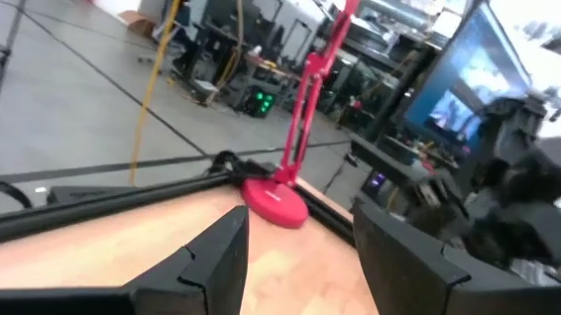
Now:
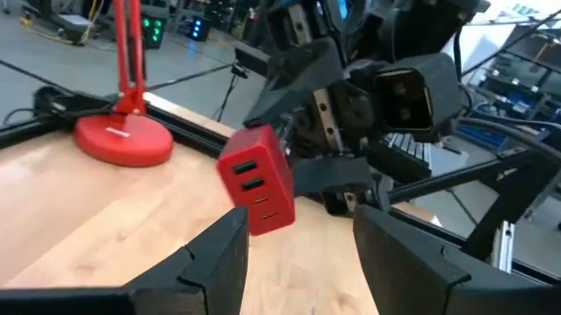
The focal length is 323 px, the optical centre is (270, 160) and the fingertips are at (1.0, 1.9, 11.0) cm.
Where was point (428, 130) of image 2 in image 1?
[550, 260]
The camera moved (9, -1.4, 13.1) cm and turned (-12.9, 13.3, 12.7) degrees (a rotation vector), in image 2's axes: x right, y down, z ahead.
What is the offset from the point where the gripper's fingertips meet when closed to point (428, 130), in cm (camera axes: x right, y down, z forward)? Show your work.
In image 1: (550, 260)
Lens distortion: too large to triangulate
Depth ≈ 21.6 cm
Right of the camera = (x - centre x) × depth / focal length = (428 - 270) × 21.6 / 323 = 10.6 cm
Down from the camera = (y - centre y) × depth / focal length = (130 - 160) × 21.6 / 323 = -2.0 cm
Offset = (right, down, depth) - fingertips = (10.6, -2.0, 21.6) - (1.0, 1.9, 11.0) = (9.6, -3.9, 10.6) cm
Between the fingers? no
